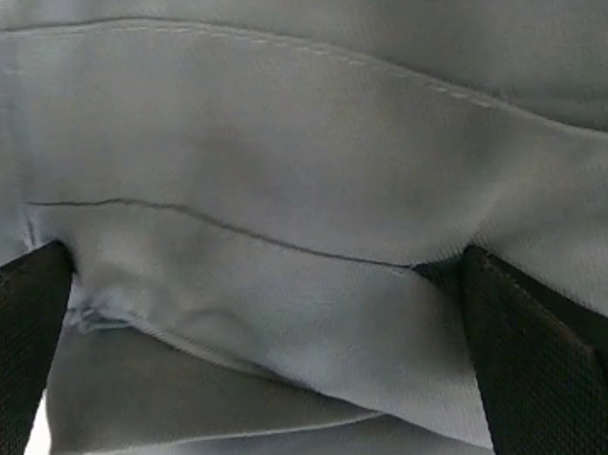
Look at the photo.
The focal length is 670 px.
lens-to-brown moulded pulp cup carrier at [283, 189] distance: Not in this picture
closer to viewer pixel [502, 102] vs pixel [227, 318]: Pixel [502, 102]
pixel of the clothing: [292, 112]
